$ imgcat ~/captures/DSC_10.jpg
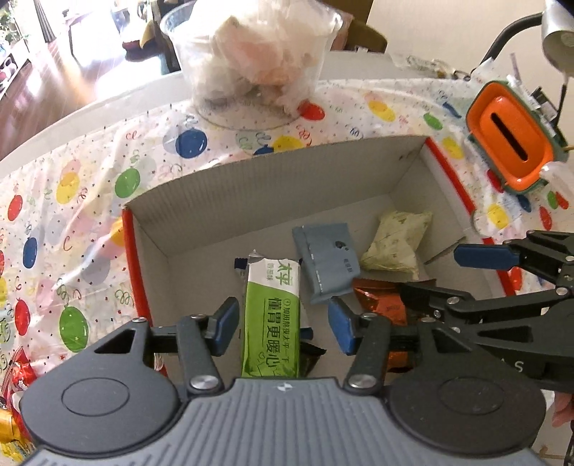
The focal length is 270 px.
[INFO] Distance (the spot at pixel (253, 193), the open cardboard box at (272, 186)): 17 millimetres
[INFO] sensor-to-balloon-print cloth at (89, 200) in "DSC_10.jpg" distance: 281 millimetres
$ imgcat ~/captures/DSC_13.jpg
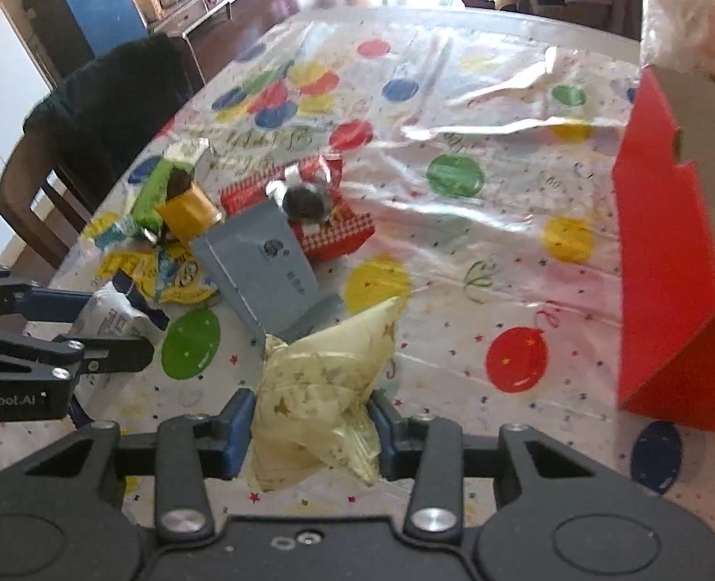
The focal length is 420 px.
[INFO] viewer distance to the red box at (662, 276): 182 millimetres
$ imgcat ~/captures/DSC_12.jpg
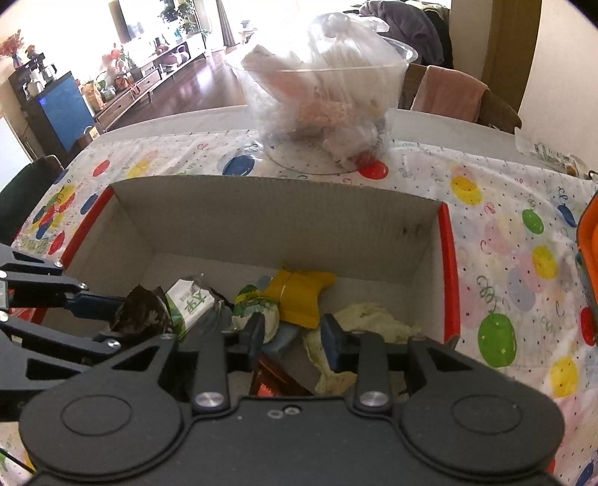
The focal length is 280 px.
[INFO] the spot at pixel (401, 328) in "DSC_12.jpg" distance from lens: 171 millimetres
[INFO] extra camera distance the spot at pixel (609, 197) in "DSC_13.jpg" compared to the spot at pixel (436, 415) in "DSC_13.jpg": 69 millimetres
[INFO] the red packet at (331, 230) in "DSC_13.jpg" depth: 268 millimetres
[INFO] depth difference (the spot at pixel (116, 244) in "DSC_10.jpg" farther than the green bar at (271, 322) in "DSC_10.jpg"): 58 millimetres
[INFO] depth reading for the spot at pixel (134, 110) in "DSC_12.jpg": 2376 millimetres
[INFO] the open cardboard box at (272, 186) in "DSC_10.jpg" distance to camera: 227 millimetres
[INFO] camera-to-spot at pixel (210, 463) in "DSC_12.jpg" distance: 38 millimetres
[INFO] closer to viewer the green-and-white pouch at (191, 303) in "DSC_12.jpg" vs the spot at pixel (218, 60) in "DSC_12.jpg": the green-and-white pouch at (191, 303) in "DSC_12.jpg"
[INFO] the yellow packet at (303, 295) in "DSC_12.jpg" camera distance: 217 millimetres
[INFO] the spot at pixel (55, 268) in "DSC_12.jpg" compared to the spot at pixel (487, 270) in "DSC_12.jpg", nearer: the spot at pixel (55, 268) in "DSC_12.jpg"
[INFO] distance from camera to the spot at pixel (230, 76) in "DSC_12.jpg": 2724 millimetres
